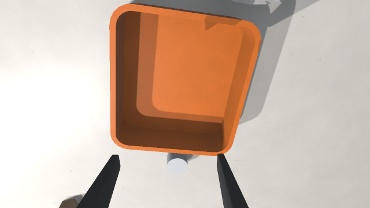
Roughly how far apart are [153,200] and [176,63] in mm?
248

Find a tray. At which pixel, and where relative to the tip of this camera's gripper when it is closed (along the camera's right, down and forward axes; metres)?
[178, 78], offset (0.002, -0.070, 0.139)

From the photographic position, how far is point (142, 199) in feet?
1.242

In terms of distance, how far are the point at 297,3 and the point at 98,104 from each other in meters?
0.278

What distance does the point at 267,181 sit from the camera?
37.4 cm

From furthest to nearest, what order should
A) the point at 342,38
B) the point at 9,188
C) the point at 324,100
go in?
the point at 9,188 > the point at 324,100 > the point at 342,38

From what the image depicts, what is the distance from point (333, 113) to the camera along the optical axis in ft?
1.056

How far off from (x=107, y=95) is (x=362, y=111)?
1.203 ft

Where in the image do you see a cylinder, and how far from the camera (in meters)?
(177, 163), 0.319 meters

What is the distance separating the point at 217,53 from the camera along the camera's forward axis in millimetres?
271

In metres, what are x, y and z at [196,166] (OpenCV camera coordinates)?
(0.019, 0.100, 0.352)

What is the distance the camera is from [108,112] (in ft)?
0.994

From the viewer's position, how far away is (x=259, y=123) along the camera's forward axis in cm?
32.3

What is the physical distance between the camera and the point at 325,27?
0.879 ft

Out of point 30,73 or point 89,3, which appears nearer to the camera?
point 89,3

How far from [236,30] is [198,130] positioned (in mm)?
146

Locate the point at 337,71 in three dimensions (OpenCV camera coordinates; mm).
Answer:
(204, -44, 293)

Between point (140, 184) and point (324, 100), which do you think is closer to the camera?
point (324, 100)

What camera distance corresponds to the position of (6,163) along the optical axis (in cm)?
33.2
